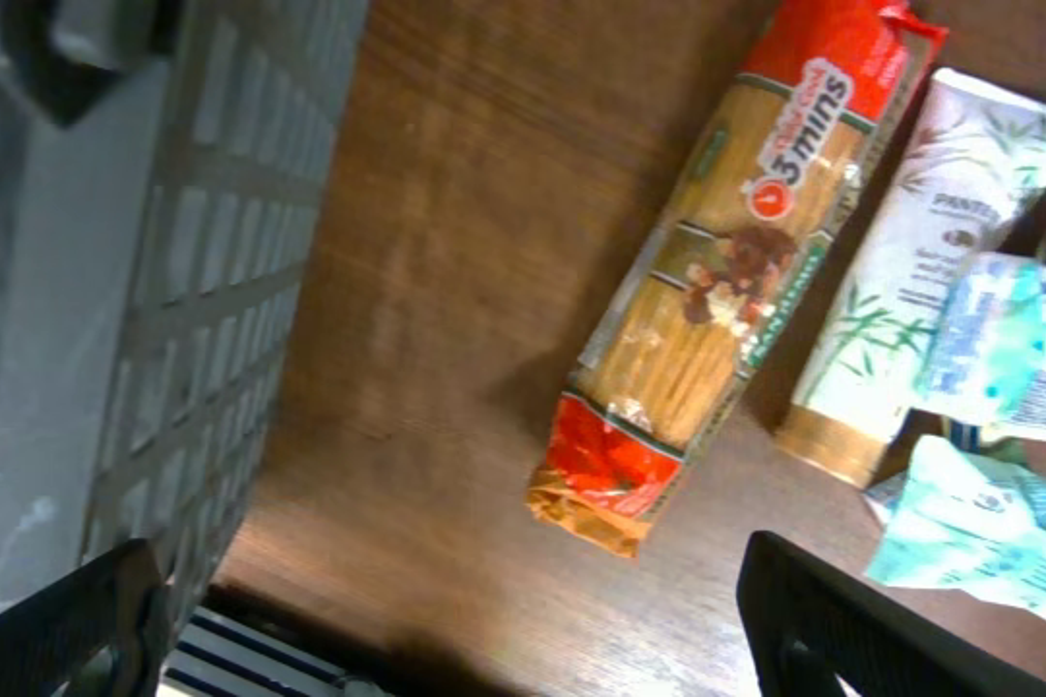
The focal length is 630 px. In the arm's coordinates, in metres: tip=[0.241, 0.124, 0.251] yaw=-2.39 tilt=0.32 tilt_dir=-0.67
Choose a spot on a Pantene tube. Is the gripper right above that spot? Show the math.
Pantene tube: at (988, 151)
Going straight down, the gripper lands at: (475, 345)
Error right in the picture ≈ 0.248 m
Error up in the picture ≈ 0.103 m
Picture right, in the arm's axes = (cos(yaw), sin(yaw)) = (cos(-2.39), sin(-2.39)) = (-0.731, -0.683)
Picture up, in the arm's axes = (-sin(yaw), cos(yaw)) = (0.683, -0.731)
Move = error right × picture right + error up × picture up = 0.248 × (-0.731, -0.683) + 0.103 × (0.683, -0.731) = (-0.111, -0.245) m
Target = tip + move = (0.241, 0.124) + (-0.111, -0.245) = (0.130, -0.121) m
Length of the move = √((-0.111)² + (-0.245)²) = 0.269 m
Lined up (within 0.02 m)? 0.269 ≥ 0.02, so no
